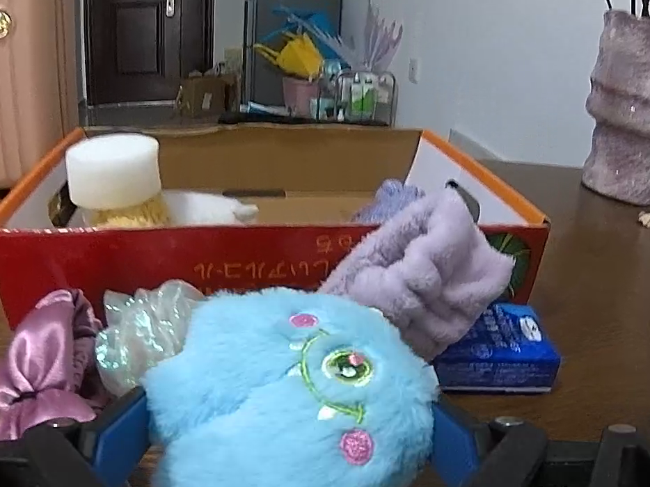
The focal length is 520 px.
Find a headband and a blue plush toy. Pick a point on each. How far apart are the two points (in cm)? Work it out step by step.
Headband: pixel (424, 284), depth ≈ 21.4 cm
Blue plush toy: pixel (291, 417), depth ≈ 12.1 cm
Difference in the image plane ≈ 6.3 cm
Depth difference = 21.4 - 12.1 = 9.3 cm
Distance = √(difference in the image plane² + depth difference²) = √(6.3² + 9.3²) = 11.2 cm
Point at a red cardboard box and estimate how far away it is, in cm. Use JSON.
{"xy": [264, 257], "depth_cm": 26.6}
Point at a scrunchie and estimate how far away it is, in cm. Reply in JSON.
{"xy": [41, 361], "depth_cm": 18.8}
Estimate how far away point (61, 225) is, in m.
0.34
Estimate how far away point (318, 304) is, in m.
0.15
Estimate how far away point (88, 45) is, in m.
4.09
